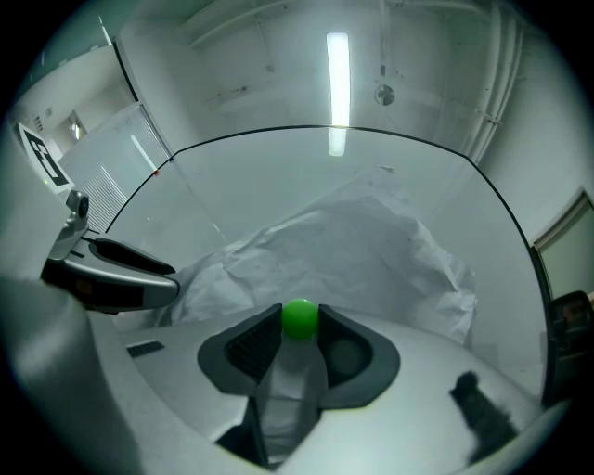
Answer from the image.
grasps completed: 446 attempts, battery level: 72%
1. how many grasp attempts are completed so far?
446 attempts
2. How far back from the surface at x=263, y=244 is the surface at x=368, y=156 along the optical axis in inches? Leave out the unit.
3.5
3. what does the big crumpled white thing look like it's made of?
it looks like thin plastic or paper.
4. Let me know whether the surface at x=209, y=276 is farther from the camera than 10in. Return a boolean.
false
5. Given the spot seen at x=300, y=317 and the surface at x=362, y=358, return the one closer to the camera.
surface at x=362, y=358
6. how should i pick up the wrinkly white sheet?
gently pinch a raised fold
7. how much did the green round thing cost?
i can't tell what the green round thing cost from a photo.
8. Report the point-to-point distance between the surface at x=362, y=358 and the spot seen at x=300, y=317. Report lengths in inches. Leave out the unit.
2.7
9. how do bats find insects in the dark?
most insect-eating bats use echolocation, making calls and listening for the echoes.
